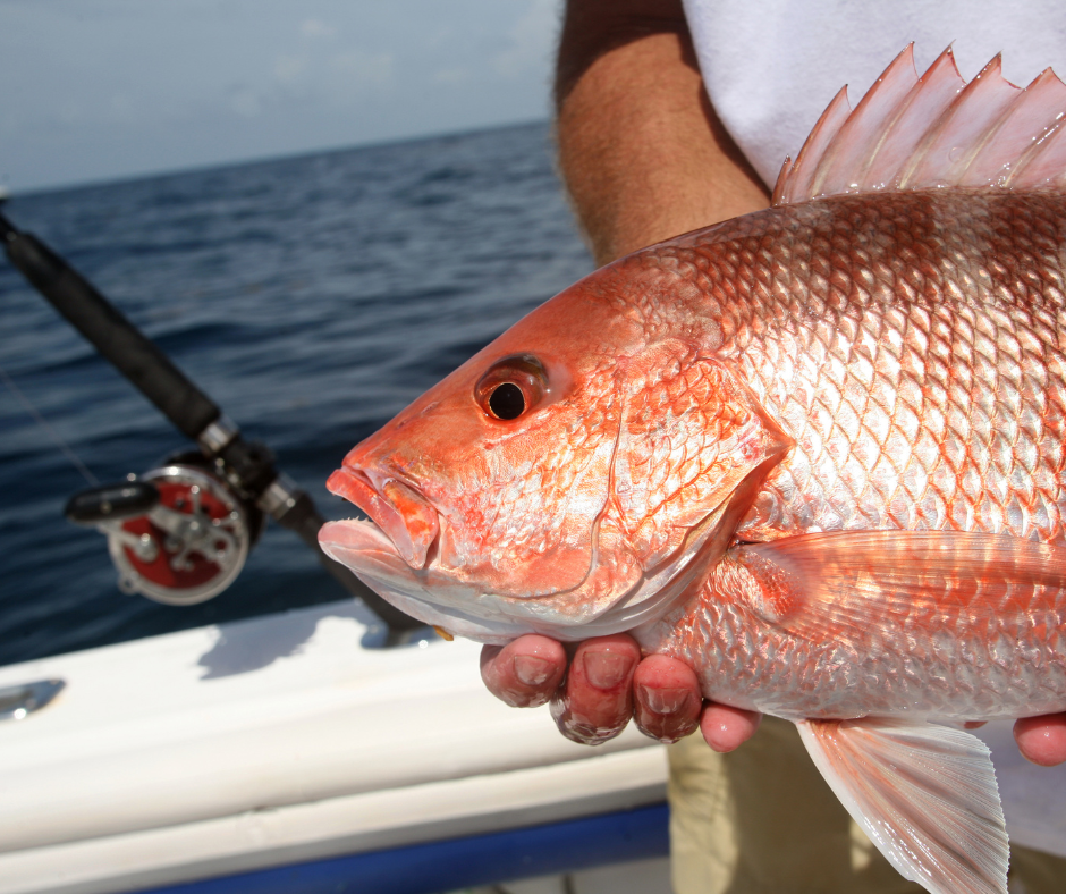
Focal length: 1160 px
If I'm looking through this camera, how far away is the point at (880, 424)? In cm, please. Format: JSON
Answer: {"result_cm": 41}
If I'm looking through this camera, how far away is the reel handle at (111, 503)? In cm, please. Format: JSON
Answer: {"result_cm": 70}
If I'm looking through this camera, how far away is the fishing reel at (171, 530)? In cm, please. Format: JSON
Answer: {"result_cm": 74}
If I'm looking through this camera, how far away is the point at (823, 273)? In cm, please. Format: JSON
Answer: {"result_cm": 43}
